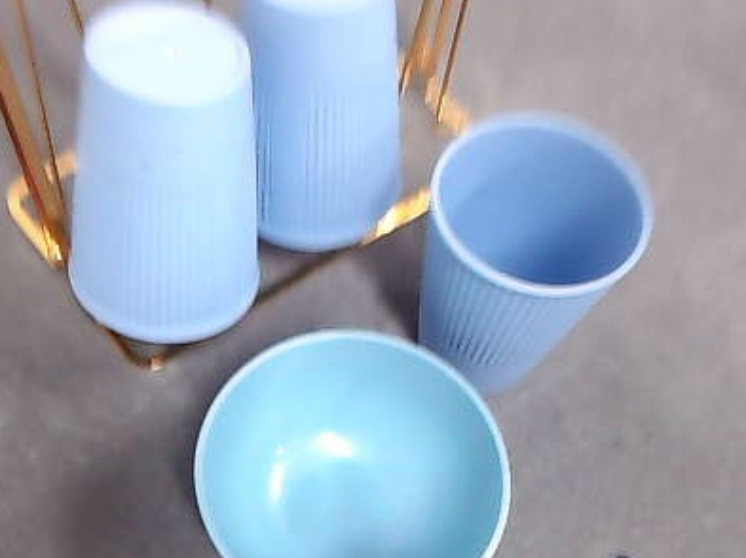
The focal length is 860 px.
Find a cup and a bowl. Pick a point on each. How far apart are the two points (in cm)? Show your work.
Cup: at (541, 211), depth: about 37.7 cm
Bowl: at (352, 467), depth: about 38.1 cm
Offset across the image: about 14.0 cm
Depth offset = 38.1 - 37.7 = 0.4 cm
Straight-line distance = sqrt(offset across the image^2 + depth offset^2) = sqrt(14.0^2 + 0.4^2) = 14.0 cm
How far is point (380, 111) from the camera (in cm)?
35.5
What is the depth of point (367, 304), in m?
0.433
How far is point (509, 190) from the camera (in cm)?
37.6
